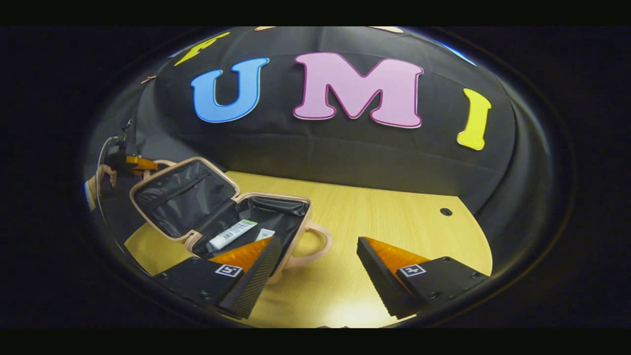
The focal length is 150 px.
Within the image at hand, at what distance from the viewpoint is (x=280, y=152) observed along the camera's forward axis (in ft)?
1.714

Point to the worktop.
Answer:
(394, 222)

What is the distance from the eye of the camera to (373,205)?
0.493 metres

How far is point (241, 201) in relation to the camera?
393 mm

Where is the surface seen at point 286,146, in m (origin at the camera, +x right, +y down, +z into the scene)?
(-0.104, -0.171, 0.496)

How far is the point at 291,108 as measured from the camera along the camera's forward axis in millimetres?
380

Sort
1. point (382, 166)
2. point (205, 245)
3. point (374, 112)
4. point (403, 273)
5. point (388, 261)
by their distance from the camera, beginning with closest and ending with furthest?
point (403, 273), point (388, 261), point (205, 245), point (374, 112), point (382, 166)

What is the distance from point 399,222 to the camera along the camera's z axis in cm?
41.9

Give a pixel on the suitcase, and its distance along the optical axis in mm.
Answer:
(217,212), 330 mm

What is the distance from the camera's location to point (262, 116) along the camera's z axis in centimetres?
41.3

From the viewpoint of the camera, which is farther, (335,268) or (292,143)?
(292,143)

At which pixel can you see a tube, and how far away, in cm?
(231, 233), 30.3 cm

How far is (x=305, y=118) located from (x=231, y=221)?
399 mm

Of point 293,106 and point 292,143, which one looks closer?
point 293,106

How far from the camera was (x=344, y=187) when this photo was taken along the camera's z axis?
59.0cm

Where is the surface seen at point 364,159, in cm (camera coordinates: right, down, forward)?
(16.1, -11.5, 47.4)

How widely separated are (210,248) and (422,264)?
0.395m

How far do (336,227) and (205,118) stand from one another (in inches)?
27.29

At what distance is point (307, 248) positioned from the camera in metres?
0.323

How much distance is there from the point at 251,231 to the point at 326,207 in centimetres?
25.1
